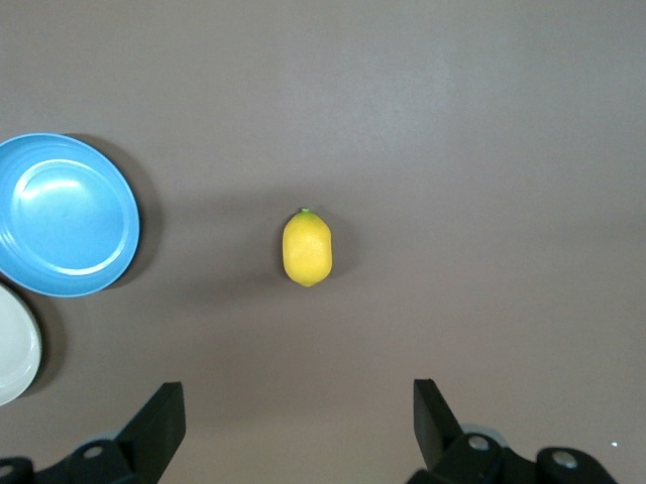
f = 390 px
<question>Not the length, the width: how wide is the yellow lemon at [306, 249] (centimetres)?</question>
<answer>My estimate is 6.0 cm.</answer>
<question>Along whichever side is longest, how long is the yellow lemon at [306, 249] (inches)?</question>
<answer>It's about 3.6 in long.</answer>
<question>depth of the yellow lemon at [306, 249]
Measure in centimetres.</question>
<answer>Close to 43.9 cm.</answer>
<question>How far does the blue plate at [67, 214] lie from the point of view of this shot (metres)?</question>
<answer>I'd estimate 0.477 m.</answer>
